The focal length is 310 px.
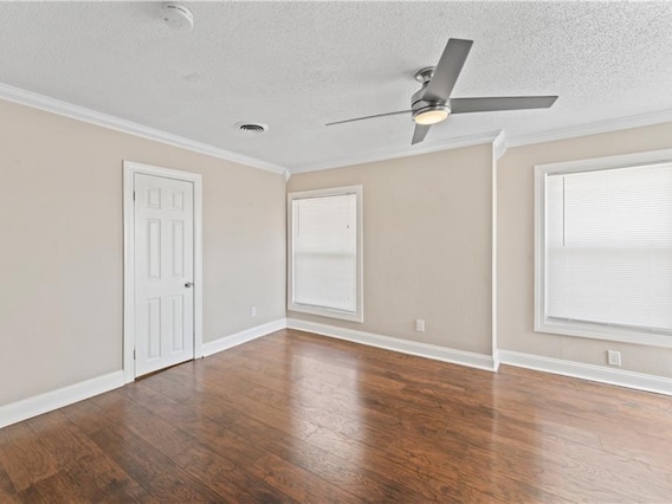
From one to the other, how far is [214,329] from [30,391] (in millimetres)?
1751

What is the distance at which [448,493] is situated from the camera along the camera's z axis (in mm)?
1757

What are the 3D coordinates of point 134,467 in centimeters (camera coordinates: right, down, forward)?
(-125, 133, 188)

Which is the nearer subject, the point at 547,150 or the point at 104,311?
the point at 104,311

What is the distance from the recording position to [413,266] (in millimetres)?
3944

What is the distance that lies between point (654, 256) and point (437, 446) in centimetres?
269

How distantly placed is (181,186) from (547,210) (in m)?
3.98

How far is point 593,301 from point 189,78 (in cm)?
412

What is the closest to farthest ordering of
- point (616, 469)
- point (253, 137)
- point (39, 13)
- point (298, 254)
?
point (39, 13), point (616, 469), point (253, 137), point (298, 254)

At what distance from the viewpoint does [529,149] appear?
353 centimetres

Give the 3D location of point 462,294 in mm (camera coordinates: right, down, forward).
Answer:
(1413, 475, 3648)

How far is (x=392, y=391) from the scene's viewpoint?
295 cm

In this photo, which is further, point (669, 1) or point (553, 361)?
point (553, 361)

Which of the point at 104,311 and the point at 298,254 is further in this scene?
the point at 298,254

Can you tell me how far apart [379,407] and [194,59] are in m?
2.88

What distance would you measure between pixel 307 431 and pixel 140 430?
123cm

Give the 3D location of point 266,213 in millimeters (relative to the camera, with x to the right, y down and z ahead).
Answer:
(-1040, -570, 4608)

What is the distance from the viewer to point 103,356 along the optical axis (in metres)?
2.81

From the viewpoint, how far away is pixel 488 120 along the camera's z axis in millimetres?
3057

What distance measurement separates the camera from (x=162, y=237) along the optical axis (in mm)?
3285

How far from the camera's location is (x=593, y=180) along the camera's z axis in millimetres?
3252

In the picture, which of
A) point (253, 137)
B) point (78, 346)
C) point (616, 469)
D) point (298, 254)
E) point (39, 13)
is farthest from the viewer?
point (298, 254)

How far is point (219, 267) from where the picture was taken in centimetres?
394
